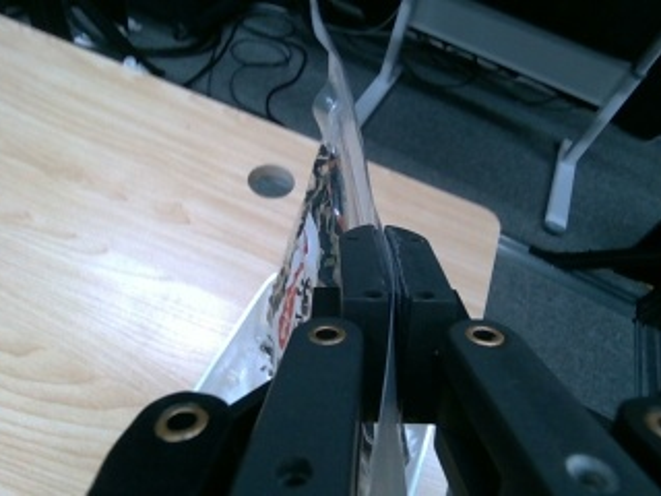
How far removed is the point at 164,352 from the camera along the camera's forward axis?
14.10 inches

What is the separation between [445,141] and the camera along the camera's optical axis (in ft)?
5.06

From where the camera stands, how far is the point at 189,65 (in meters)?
1.55

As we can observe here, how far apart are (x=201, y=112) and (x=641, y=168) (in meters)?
1.71

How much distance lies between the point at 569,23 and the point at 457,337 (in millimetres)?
1589

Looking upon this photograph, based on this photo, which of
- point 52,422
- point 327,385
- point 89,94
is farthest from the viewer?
point 89,94

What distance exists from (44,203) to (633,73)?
1.51m

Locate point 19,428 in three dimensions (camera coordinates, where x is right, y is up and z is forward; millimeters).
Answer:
(-214, -124, 311)

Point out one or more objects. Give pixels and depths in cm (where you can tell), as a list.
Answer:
- tray [244,362]: 34.2 cm
- bag [337,156]

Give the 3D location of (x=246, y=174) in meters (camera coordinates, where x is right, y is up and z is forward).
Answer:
(-0.089, 0.078, 0.482)

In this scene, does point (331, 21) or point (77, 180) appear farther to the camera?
point (331, 21)

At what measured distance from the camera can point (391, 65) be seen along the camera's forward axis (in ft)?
5.22

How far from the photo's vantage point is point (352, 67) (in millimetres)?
1701

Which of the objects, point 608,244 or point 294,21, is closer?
point 608,244

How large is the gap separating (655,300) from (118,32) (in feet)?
5.85

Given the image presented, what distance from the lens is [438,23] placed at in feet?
4.84

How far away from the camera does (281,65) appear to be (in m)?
1.64

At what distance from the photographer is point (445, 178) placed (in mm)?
1431
